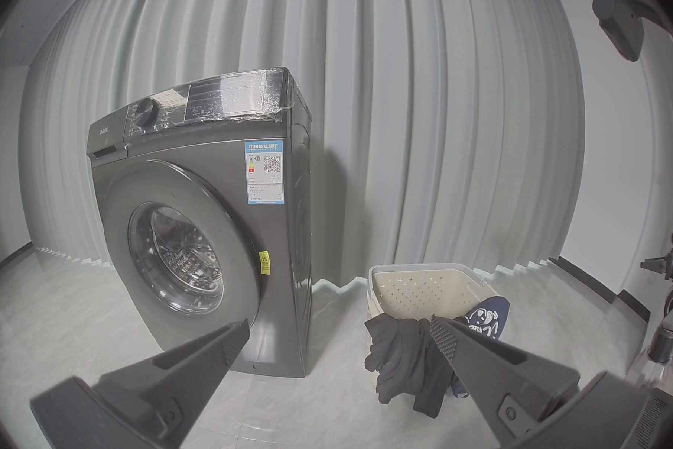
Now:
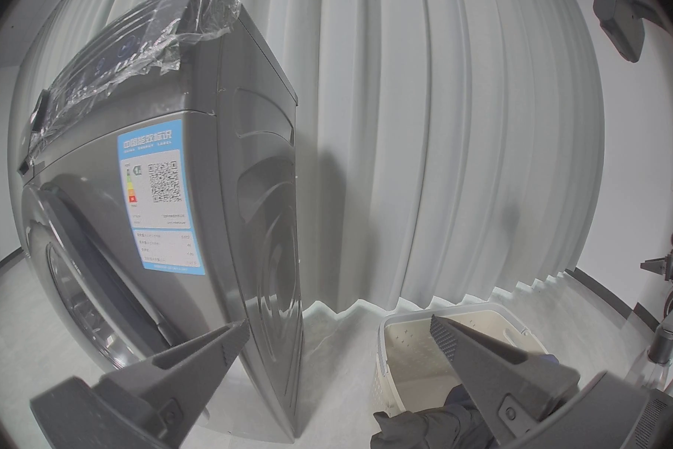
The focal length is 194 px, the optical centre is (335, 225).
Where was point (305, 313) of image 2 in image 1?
[313, 287]
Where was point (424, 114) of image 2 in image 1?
[404, 125]
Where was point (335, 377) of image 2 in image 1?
[337, 331]
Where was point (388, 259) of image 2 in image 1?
[380, 239]
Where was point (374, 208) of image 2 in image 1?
[368, 198]
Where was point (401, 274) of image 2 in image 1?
[390, 251]
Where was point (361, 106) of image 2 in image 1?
[357, 120]
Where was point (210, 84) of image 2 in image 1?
[290, 127]
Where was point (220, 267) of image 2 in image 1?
[290, 202]
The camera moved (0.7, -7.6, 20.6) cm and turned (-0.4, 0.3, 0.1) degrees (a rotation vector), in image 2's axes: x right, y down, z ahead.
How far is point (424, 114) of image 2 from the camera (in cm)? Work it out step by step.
Match in image 1: (404, 125)
Lens distortion: too large to triangulate
Depth by eye ≈ 54.4 cm
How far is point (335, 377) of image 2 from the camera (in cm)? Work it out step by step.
Match in image 1: (337, 331)
Lens distortion: too large to triangulate
Depth by eye ≈ 55.2 cm
